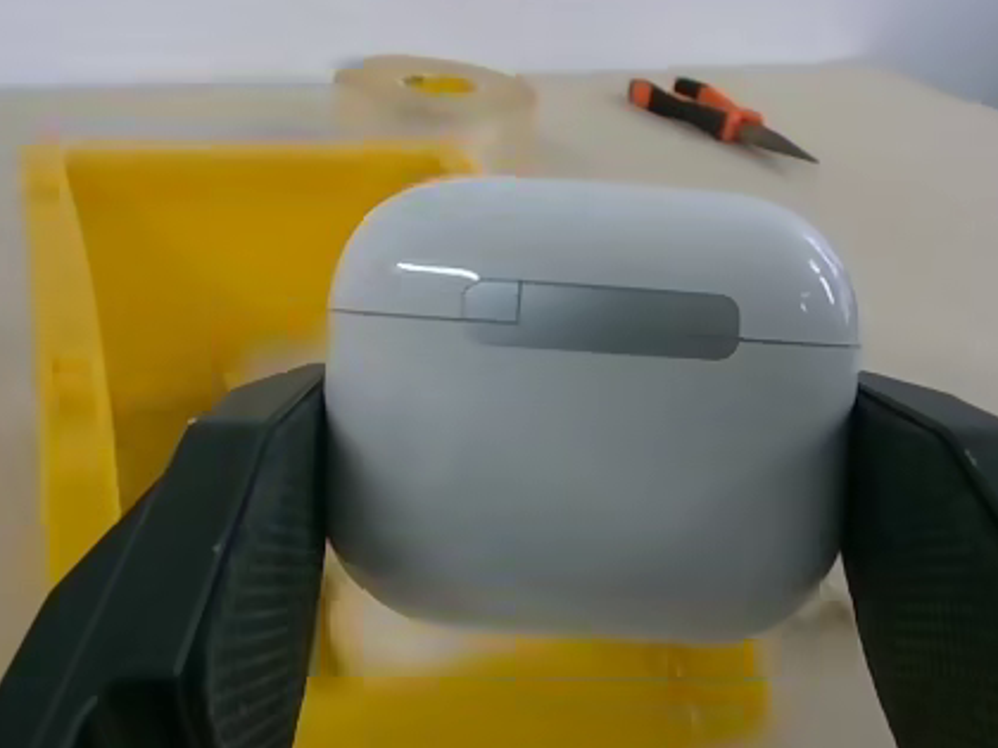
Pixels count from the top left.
I'm curious how wide the white case is. I need it in mm. Roughly 49 millimeters.
Compute the depth of the white case in camera coordinates. I need it in mm. Estimated at 86 millimeters.
